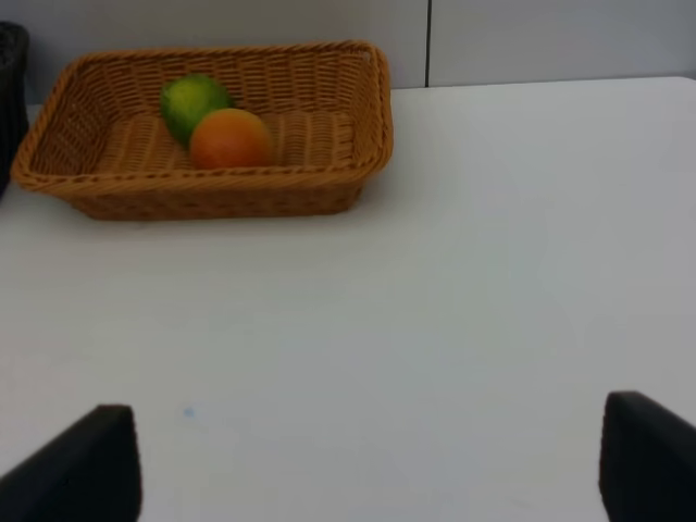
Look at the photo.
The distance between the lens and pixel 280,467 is 40.2 cm.
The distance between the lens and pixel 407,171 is 58.4 cm.
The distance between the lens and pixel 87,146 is 59.8 cm.
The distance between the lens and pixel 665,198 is 54.6 cm.
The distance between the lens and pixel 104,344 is 47.1 cm.
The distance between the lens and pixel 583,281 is 49.1 cm.
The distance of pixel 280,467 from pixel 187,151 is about 31.9 cm.
